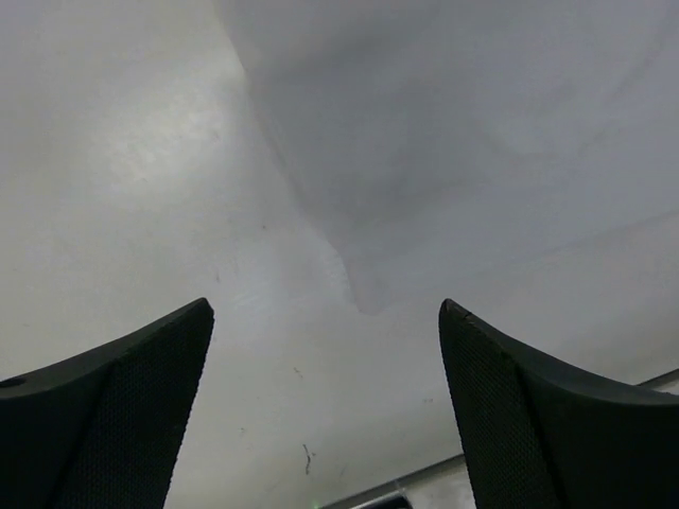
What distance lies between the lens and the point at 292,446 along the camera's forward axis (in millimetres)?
369

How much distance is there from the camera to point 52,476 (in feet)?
0.227

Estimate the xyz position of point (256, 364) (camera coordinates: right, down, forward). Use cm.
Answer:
(-6.5, 8.2, 32.4)

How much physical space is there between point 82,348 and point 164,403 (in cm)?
23.8

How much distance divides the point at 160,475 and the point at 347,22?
228 millimetres

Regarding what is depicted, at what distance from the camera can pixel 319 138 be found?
254mm

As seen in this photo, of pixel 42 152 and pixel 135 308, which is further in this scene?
pixel 135 308

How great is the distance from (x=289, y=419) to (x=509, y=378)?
300 millimetres

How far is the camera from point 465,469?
0.402 m

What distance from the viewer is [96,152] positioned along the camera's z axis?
242 millimetres

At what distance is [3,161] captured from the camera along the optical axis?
239 millimetres

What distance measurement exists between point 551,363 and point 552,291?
0.874ft

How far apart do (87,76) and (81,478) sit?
0.732 feet

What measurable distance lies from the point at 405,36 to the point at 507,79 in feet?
0.225

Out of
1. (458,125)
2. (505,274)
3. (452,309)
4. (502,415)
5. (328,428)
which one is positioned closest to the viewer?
(502,415)

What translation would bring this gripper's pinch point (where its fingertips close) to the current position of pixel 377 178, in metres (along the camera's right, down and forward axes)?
(0.030, -0.068, 0.120)

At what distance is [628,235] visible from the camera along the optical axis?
0.311 meters

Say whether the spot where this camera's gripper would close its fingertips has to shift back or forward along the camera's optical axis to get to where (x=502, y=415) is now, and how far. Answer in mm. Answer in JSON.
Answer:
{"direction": "back", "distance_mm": 59}

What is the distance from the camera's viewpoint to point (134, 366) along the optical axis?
9.4 centimetres

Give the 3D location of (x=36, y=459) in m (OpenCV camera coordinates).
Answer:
(-0.047, 0.031, 0.065)

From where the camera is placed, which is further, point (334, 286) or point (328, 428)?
point (328, 428)

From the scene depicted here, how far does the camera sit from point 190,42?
0.224m

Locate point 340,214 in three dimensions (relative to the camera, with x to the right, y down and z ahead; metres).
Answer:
(0.000, -0.029, 0.277)

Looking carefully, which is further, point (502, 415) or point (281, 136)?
point (281, 136)

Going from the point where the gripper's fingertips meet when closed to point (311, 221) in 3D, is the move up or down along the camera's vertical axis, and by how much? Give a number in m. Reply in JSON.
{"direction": "up", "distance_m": 0.041}

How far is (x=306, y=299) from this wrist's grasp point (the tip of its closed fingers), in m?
0.155

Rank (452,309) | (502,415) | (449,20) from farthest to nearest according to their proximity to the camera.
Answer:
(449,20)
(452,309)
(502,415)
